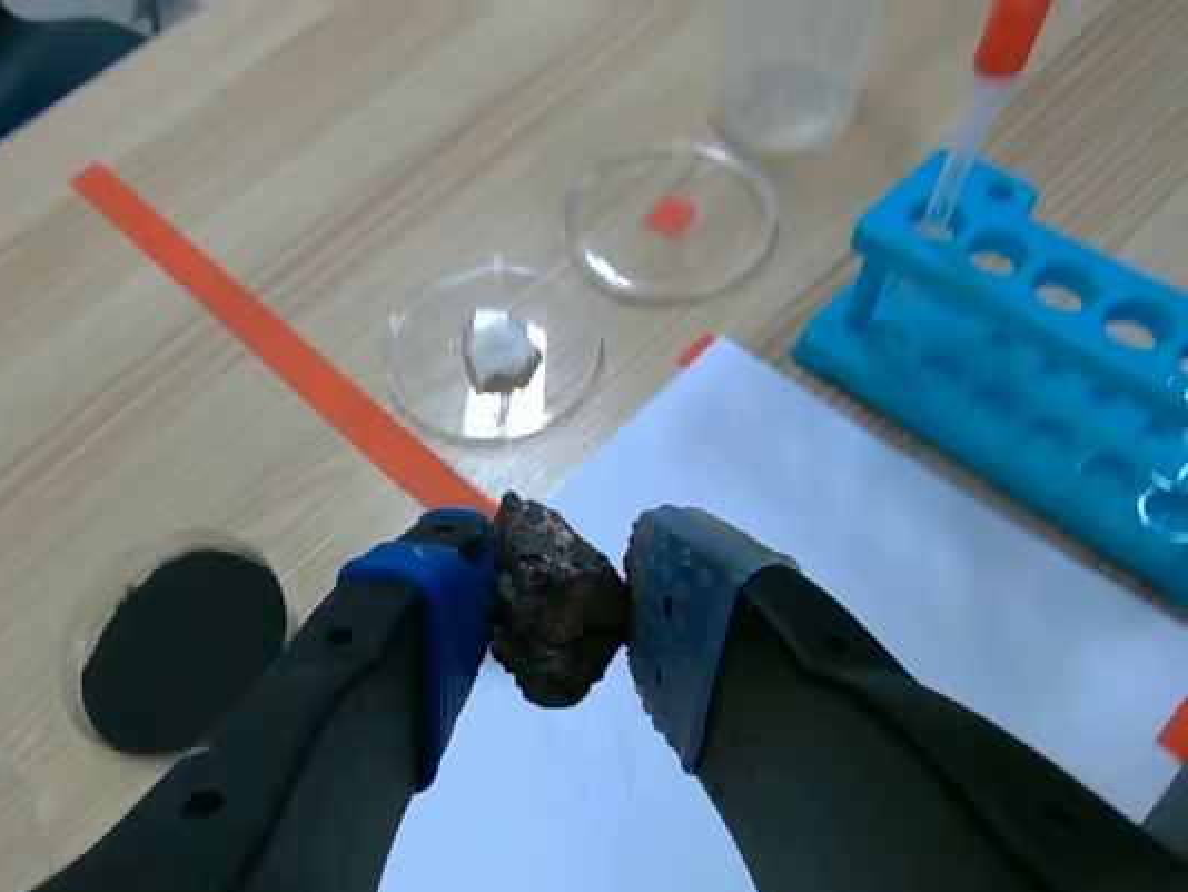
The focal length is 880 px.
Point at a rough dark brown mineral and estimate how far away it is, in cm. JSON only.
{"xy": [552, 632], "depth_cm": 13.4}
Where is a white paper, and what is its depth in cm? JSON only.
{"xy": [944, 583], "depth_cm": 29.7}
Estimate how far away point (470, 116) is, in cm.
43.6
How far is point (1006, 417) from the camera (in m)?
0.31
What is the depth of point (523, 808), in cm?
28.4
